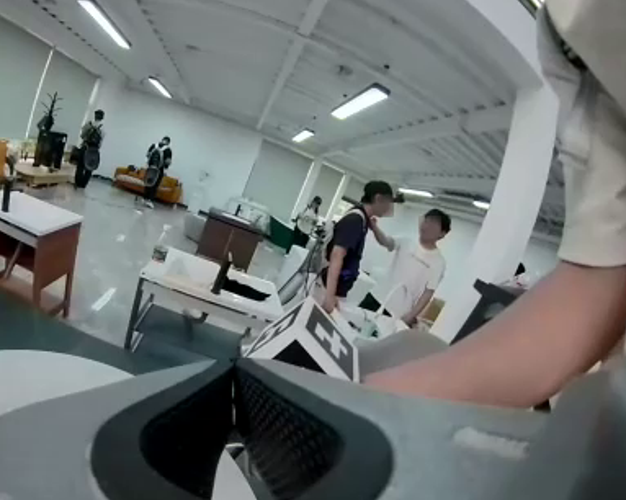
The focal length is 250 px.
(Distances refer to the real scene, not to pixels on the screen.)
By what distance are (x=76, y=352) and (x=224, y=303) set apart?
0.795 metres

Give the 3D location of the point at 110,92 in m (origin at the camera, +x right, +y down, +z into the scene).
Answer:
(-3.710, -3.158, 3.170)

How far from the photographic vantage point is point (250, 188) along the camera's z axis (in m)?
4.407

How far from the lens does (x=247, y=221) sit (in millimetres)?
3270

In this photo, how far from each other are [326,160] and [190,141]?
2.604 meters

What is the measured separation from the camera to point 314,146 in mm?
4572

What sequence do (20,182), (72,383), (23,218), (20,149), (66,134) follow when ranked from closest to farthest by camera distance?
(72,383) → (23,218) → (20,182) → (20,149) → (66,134)

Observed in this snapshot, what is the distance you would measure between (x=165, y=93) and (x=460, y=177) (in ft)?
18.597

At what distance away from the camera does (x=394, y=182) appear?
5.377 metres

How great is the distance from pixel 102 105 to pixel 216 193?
302.5 cm

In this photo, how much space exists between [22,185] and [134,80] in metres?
2.881

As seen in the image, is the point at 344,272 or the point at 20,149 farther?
the point at 20,149

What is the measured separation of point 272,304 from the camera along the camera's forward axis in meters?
1.248

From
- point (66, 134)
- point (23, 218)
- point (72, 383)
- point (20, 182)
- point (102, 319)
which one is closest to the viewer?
point (72, 383)

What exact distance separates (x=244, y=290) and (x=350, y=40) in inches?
94.41

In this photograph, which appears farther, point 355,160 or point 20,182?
point 355,160

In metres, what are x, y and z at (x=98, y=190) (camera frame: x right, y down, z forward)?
(-4.085, -1.184, 3.531)

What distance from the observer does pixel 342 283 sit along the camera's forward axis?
187.2 centimetres

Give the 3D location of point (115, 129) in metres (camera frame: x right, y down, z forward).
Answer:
(-3.635, -2.368, 3.393)

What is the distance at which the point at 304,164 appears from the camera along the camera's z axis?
4.584 m

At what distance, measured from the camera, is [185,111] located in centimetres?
374.6

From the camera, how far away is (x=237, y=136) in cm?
413.6

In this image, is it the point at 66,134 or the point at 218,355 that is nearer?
the point at 218,355
